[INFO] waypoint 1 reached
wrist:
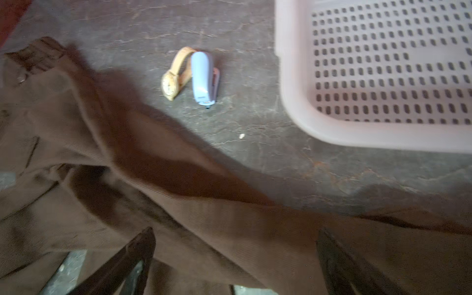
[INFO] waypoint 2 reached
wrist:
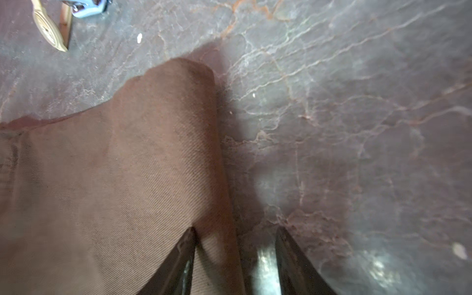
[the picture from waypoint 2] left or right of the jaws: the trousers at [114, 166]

left

